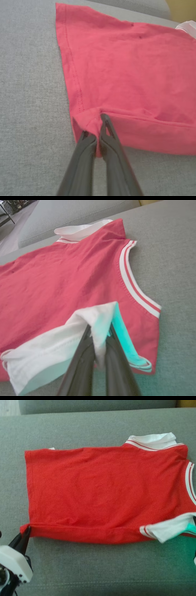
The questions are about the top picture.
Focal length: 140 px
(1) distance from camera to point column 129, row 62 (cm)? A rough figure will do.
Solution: 23 cm
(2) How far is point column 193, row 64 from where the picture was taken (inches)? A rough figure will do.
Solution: 11 in
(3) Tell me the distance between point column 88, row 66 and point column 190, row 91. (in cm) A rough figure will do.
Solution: 18 cm
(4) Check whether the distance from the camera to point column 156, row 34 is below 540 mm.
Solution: yes
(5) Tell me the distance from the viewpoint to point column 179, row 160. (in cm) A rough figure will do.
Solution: 18 cm
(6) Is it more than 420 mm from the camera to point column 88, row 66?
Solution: no
